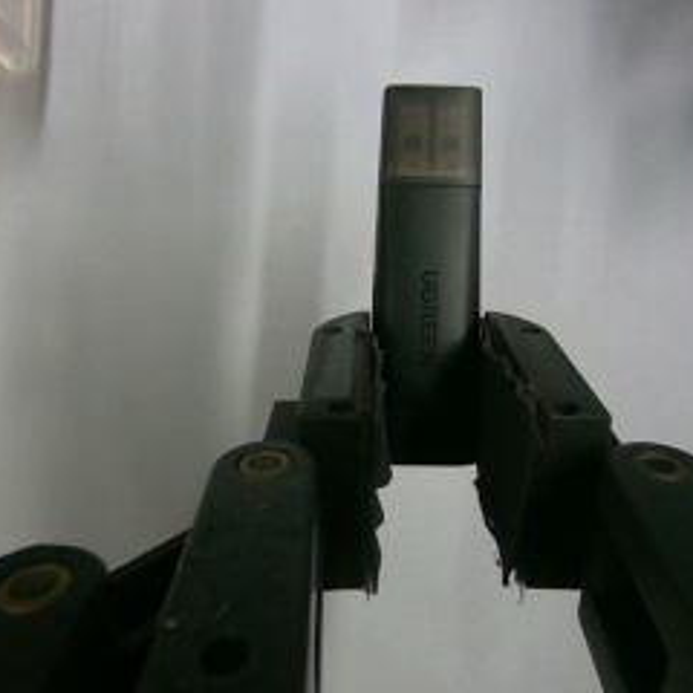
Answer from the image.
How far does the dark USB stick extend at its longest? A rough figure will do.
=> 5 cm
